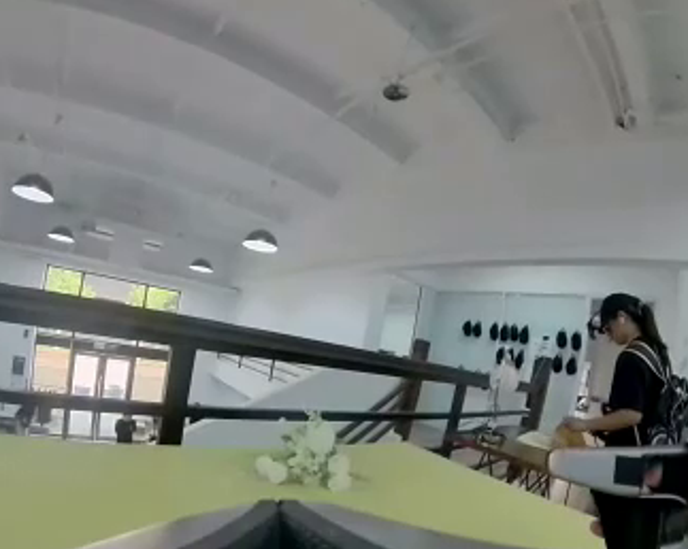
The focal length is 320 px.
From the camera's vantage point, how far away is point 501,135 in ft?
10.895

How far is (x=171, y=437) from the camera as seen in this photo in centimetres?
61.9

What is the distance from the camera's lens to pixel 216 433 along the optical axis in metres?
1.773

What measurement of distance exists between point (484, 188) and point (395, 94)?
165.8cm

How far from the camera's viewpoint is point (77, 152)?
3.590 metres

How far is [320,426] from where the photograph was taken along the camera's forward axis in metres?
0.543

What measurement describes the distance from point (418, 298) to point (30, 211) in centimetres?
687.1

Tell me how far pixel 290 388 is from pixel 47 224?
5.492 m

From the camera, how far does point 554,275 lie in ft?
12.789

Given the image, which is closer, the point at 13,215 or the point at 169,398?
the point at 169,398

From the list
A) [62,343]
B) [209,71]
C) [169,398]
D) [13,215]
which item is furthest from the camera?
[62,343]

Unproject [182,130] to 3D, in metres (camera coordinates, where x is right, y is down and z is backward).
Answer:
(-1.980, -1.958, -3.801)

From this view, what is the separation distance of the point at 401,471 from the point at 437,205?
3589 mm

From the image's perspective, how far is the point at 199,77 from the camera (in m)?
3.190

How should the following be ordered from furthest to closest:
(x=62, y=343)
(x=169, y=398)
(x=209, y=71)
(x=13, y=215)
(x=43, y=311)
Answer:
(x=62, y=343)
(x=13, y=215)
(x=209, y=71)
(x=169, y=398)
(x=43, y=311)

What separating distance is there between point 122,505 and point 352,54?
3.625 meters

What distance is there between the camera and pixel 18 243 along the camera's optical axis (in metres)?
4.057

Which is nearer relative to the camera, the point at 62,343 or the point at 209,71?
the point at 209,71

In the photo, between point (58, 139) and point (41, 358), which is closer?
point (58, 139)

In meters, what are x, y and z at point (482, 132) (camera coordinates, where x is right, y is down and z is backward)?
(1.568, -1.610, -3.617)

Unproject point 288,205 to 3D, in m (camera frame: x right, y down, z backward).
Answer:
(-0.908, -1.195, -5.500)

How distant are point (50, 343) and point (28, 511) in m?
6.705

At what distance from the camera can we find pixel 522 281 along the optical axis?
14.289 feet
